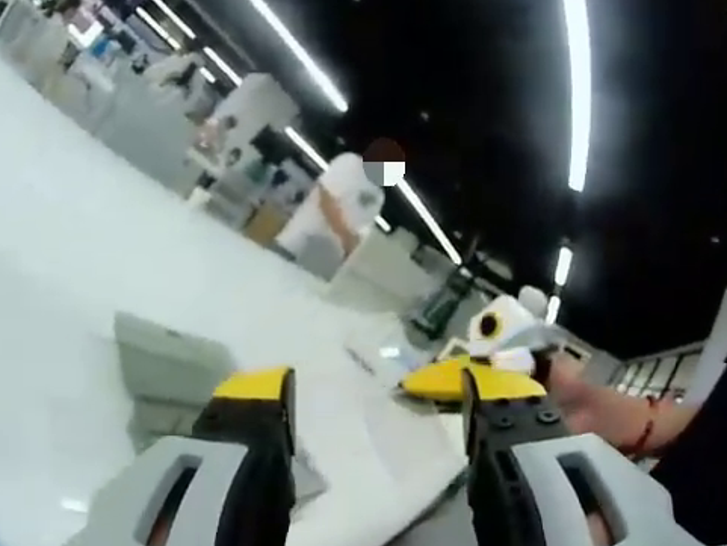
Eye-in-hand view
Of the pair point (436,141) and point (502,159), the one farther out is point (436,141).
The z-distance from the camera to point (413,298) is 1.9 m.
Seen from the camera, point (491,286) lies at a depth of 5.2 m.
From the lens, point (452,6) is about 1.8 m away.
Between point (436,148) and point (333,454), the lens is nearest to point (333,454).
